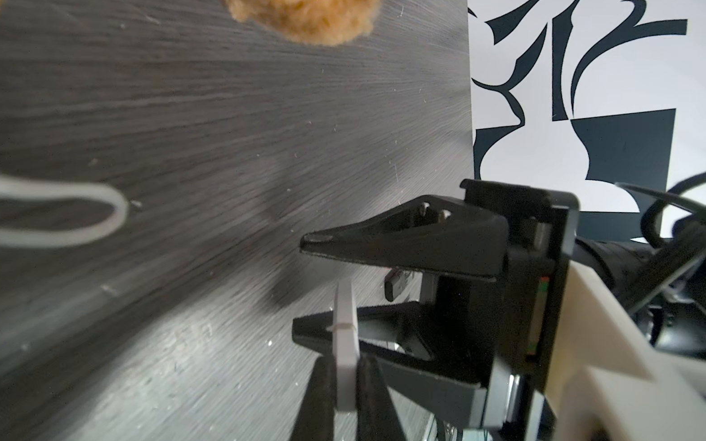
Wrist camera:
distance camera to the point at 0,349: 67 mm
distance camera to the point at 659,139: 517 mm
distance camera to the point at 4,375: 68 mm
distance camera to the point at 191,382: 109 mm
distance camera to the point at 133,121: 87 mm
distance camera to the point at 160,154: 94 mm
